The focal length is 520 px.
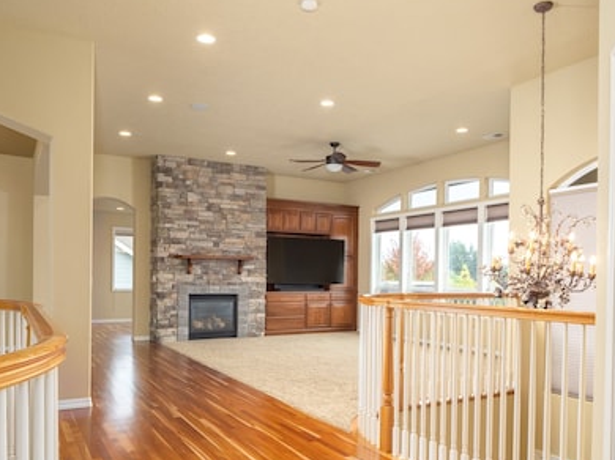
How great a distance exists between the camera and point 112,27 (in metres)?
4.47

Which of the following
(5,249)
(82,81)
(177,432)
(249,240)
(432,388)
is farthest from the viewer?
(249,240)

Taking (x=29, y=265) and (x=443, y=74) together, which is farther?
(x=29, y=265)

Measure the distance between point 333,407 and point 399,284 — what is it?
5.78 m

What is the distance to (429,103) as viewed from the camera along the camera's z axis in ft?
20.6

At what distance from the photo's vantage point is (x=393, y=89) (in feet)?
19.2

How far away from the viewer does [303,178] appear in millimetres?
11021

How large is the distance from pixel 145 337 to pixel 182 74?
5.31 metres

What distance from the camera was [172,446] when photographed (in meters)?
3.51

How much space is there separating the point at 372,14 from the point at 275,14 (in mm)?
755

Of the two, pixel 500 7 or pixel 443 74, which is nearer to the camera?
pixel 500 7

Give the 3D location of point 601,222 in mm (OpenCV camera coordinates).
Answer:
(1266, -26, 2225)

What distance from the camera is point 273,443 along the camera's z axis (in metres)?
3.58

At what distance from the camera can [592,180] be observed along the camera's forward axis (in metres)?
5.33

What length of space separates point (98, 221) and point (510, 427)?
10181 mm

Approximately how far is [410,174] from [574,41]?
5356 mm

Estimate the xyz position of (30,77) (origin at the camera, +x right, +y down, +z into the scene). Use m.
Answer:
(-2.31, -1.25, 4.55)

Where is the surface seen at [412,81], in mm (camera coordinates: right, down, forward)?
(1101, -1536, 5595)

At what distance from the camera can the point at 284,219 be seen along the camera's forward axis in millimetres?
10362

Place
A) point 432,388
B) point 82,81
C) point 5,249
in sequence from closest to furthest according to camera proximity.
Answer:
point 432,388 → point 82,81 → point 5,249

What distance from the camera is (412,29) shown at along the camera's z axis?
173 inches

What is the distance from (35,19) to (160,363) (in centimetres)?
420

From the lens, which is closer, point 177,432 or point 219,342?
point 177,432
